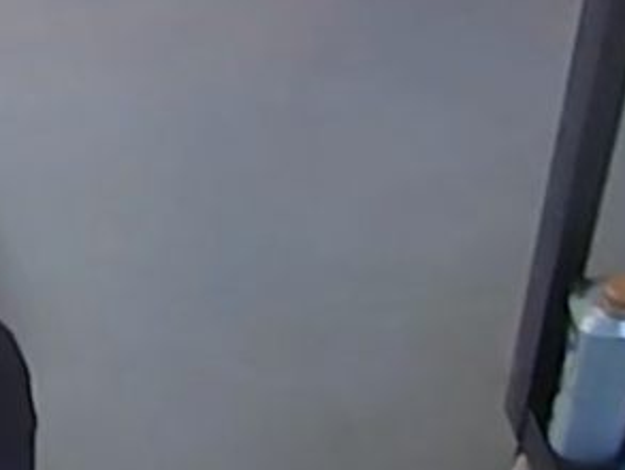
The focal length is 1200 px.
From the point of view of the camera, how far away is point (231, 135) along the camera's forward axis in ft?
7.18

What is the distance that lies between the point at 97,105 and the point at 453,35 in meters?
0.74

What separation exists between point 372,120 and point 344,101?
0.255ft

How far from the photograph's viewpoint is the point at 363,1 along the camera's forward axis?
2.11 m

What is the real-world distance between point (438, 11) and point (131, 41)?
665 mm

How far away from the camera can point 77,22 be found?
239.0 centimetres

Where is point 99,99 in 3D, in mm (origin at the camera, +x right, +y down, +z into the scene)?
(-405, -254, 2318)

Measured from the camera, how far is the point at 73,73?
2.35 meters

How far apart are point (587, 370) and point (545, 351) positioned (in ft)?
0.23

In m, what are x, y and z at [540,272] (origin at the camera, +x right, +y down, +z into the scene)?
(0.198, 0.033, 1.035)

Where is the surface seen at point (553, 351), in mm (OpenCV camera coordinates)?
(211, 102, 1039)

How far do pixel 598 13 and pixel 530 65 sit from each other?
0.92 meters

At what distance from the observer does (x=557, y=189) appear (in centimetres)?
96.0

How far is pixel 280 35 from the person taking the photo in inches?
86.77

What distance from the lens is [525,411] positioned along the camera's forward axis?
1.10 meters

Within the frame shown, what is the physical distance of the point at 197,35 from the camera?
7.532 feet

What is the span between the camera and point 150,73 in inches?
90.61
